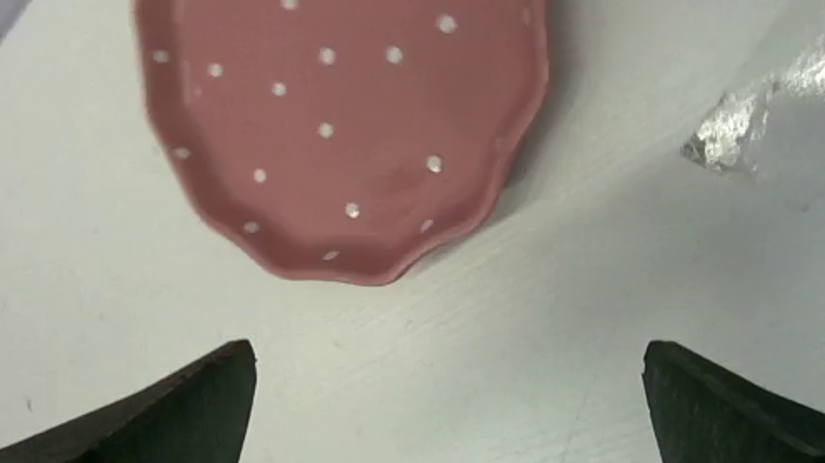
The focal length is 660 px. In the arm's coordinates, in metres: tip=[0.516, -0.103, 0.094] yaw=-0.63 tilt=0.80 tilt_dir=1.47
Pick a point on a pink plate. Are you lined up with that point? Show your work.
Pink plate: pixel (339, 62)
Going straight down, the gripper lands at: (584, 274)
Offset right in the picture ≈ -0.100 m
Offset up in the picture ≈ 0.081 m
Picture right, in the arm's axes = (cos(yaw), sin(yaw)) = (cos(-0.63), sin(-0.63)) = (0.808, -0.589)
Picture up, in the arm's axes = (-sin(yaw), cos(yaw)) = (0.589, 0.808)
Move = offset right × picture right + offset up × picture up = -0.100 × (0.808, -0.589) + 0.081 × (0.589, 0.808) = (-0.033, 0.124) m
Goal = tip + move = (0.516, -0.103) + (-0.033, 0.124) = (0.483, 0.021) m
Length of the move = √((-0.033)² + 0.124²) = 0.128 m
Lined up (within 0.02 m)? 0.128 ≥ 0.02, so no
